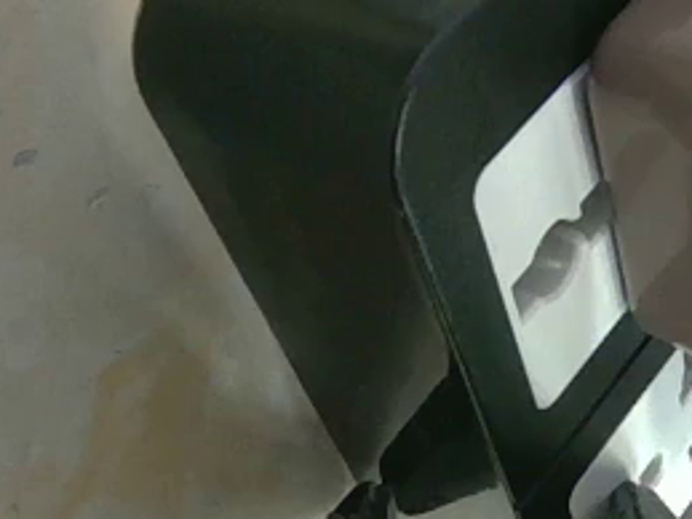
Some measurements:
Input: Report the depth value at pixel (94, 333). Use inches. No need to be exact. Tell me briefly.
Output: The camera is separated from pixel (94, 333) by 5 inches.
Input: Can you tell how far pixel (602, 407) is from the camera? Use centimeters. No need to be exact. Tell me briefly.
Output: Measured from the camera, pixel (602, 407) is 12 centimeters away.
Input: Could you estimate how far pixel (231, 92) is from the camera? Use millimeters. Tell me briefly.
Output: From where the picture was taken, pixel (231, 92) is about 100 millimeters away.
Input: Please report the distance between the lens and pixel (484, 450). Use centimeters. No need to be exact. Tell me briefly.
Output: Pixel (484, 450) appears at a camera distance of 11 centimeters.
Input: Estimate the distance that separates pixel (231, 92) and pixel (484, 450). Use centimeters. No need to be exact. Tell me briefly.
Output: The distance from pixel (231, 92) to pixel (484, 450) is 4 centimeters.
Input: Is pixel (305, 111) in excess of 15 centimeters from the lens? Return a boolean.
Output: False
